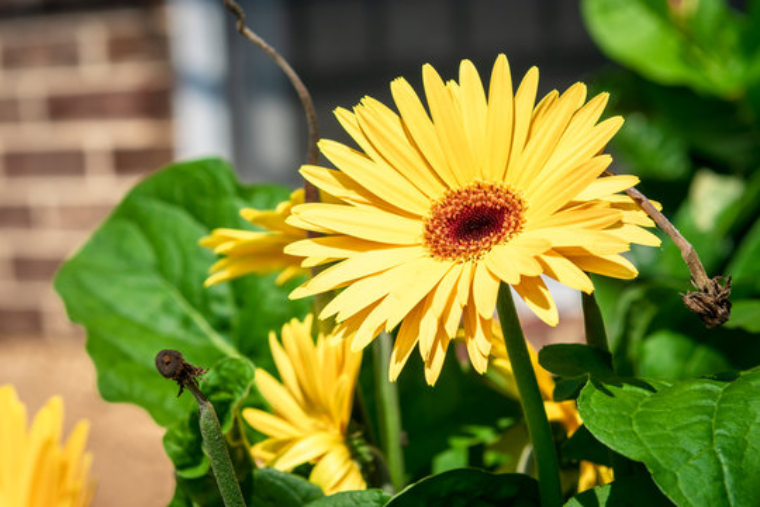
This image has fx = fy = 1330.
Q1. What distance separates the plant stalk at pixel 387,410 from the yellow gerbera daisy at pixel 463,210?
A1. 7.9 centimetres

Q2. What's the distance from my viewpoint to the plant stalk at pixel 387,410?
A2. 45.3 centimetres

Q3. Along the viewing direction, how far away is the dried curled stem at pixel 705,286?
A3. 38.1 centimetres

